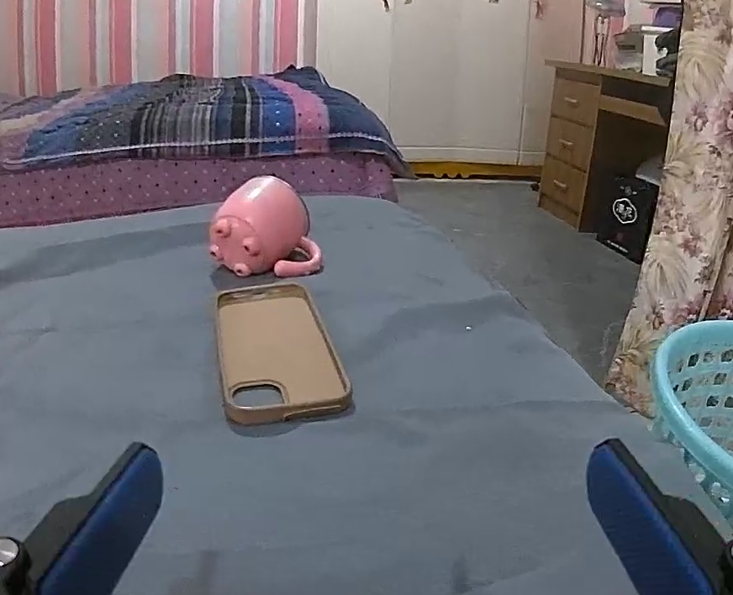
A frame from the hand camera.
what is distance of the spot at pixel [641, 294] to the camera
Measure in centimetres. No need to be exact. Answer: The spot at pixel [641, 294] sits about 90 centimetres away.
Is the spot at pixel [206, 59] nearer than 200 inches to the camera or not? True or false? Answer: true
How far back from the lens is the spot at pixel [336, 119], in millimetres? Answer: The spot at pixel [336, 119] sits about 1304 millimetres away.
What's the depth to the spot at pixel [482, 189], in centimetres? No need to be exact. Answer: The spot at pixel [482, 189] sits about 265 centimetres away.
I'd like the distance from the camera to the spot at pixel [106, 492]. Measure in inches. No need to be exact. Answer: That's 3 inches.
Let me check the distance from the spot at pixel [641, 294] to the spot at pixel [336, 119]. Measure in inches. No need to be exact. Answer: Around 34 inches.
